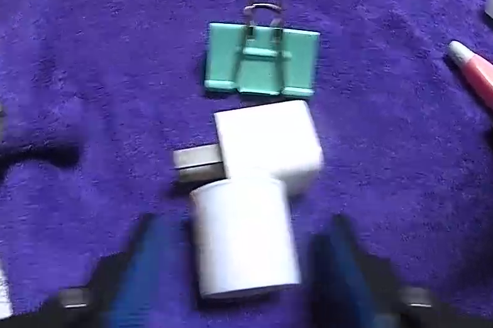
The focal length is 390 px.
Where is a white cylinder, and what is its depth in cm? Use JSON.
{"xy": [244, 235], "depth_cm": 10.2}
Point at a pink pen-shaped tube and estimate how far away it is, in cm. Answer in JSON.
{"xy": [491, 76], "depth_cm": 15.3}
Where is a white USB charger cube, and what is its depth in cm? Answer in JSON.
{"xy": [268, 144], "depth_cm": 11.5}
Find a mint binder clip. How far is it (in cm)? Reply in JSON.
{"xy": [263, 63], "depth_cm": 14.9}
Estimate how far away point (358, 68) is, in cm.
16.5
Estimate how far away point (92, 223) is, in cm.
12.0
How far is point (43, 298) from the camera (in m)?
0.086
